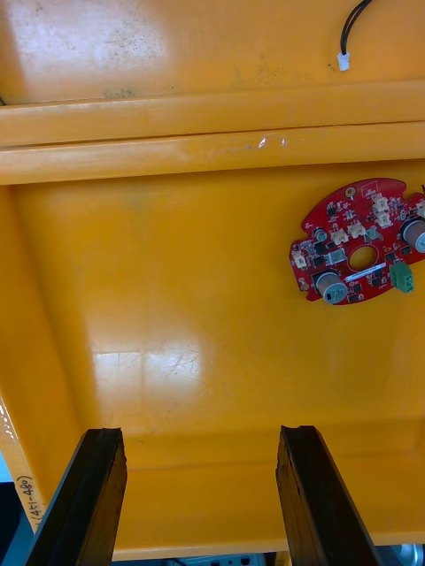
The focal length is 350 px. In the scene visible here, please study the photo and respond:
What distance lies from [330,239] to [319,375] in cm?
12.1

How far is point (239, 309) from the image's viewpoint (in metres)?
0.253

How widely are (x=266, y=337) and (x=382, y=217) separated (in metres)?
0.116

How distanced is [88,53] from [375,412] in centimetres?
33.9

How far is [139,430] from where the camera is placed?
301mm

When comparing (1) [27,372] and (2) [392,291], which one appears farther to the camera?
(2) [392,291]

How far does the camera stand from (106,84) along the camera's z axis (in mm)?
195

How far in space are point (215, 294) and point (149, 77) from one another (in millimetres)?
141

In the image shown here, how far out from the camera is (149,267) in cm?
23.8

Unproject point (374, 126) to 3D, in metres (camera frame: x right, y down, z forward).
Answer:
(0.071, -0.062, 0.145)

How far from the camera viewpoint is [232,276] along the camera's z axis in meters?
0.242

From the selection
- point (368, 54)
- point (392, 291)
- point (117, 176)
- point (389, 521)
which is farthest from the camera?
point (389, 521)

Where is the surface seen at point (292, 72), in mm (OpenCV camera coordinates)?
(50, -113, 193)

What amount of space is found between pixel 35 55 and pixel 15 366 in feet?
0.598

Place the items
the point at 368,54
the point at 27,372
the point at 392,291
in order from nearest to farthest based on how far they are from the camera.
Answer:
the point at 368,54, the point at 27,372, the point at 392,291

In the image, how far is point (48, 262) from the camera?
23.7 centimetres

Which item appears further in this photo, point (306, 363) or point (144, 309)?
point (306, 363)

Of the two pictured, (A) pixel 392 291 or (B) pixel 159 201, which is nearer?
(B) pixel 159 201

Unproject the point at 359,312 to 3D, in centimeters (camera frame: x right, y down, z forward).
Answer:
(11.5, 2.8, 25.6)

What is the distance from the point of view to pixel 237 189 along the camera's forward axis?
0.217 m

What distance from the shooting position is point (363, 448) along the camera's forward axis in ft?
1.032

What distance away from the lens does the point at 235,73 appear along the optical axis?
193 millimetres

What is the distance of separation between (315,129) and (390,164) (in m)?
0.094
